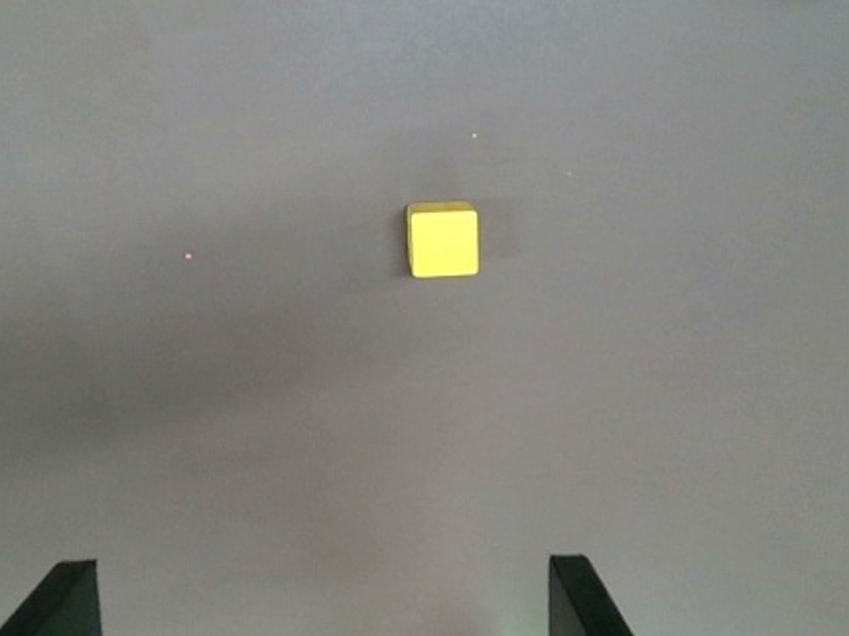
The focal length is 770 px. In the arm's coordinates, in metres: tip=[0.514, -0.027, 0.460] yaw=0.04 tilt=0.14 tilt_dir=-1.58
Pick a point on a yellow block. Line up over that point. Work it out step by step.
Yellow block: at (442, 231)
Spot straight below the gripper: (359, 219)
Gap right in the picture ≈ 0.062 m
Gap up in the picture ≈ 0.000 m
Picture right, in the arm's axes = (cos(yaw), sin(yaw)) = (cos(0.04), sin(0.04)) = (0.999, 0.040)
Picture up, in the arm's axes = (-sin(yaw), cos(yaw)) = (-0.040, 0.999)
Move = gap right * picture right + gap up * picture up = 0.062 * (0.999, 0.040) + 0.000 * (-0.040, 0.999) = (0.062, 0.002) m
Goal = tip + move = (0.514, -0.027) + (0.062, 0.002) = (0.576, -0.025) m
Length of the move = sqrt(0.062^2 + 0.002^2) = 0.062 m
Lined up to begin with (within 0.02 m)? 0.062 >= 0.02, so no
